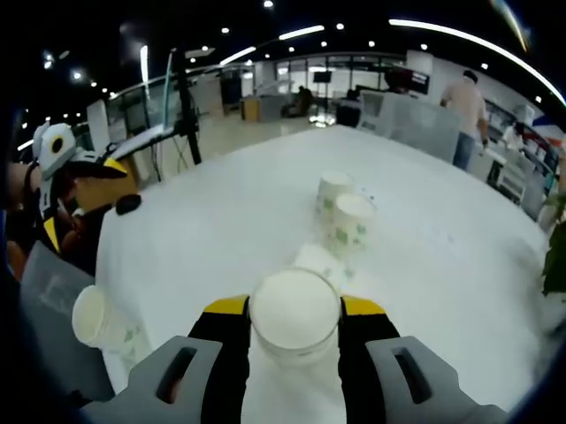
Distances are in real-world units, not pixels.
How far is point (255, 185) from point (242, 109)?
5.20m

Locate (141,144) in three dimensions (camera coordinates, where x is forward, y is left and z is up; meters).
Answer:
(0.399, 0.454, 0.213)

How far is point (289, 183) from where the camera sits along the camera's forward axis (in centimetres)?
44.2

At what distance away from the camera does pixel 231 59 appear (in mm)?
4195

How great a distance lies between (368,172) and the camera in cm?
49.0

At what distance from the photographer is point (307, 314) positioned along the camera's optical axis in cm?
9.0

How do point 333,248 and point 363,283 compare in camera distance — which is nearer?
point 363,283

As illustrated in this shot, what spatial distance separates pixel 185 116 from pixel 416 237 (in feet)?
2.58

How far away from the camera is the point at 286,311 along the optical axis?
9.2cm

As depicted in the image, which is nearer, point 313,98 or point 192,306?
point 192,306

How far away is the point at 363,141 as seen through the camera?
744mm

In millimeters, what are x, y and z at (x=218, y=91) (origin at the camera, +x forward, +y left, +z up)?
(4722, 2338, 3963)

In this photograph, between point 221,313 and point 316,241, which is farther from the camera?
point 316,241

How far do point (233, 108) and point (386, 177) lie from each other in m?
6.10

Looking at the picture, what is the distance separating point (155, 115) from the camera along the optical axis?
3.87 m

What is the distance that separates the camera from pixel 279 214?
0.35 m

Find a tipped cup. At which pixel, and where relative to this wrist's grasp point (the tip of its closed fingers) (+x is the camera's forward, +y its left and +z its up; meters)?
(319, 261), offset (0.061, -0.017, 0.007)

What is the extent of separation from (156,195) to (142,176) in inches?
71.32
